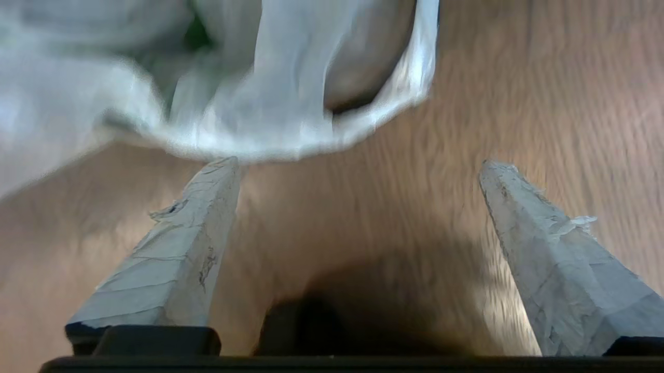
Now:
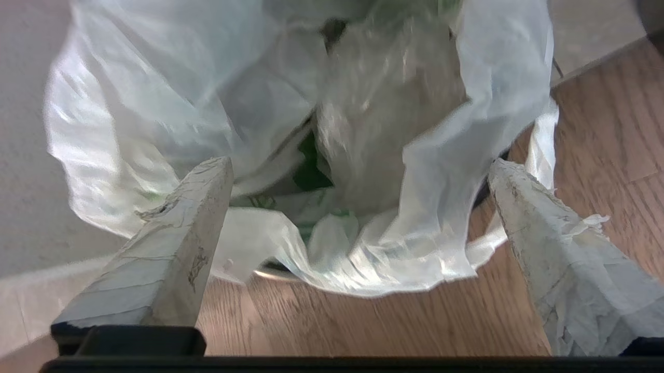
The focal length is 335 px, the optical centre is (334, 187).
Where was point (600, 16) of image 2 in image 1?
out of view
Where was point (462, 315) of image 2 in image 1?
[368, 191]
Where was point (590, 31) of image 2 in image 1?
out of view
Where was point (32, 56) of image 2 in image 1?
out of view
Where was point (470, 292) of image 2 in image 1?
[376, 170]
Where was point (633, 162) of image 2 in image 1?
[535, 41]
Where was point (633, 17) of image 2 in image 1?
out of view
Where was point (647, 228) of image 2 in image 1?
[535, 107]
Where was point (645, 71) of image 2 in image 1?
out of view
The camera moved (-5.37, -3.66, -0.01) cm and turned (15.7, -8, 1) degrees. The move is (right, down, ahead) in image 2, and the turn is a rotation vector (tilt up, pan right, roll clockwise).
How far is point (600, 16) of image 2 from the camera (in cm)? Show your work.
Match in image 1: out of view, so can't triangulate
Estimated depth ~ 35.7 cm
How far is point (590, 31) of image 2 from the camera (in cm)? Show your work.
Match in image 1: out of view, so can't triangulate
Estimated depth ~ 35.7 cm
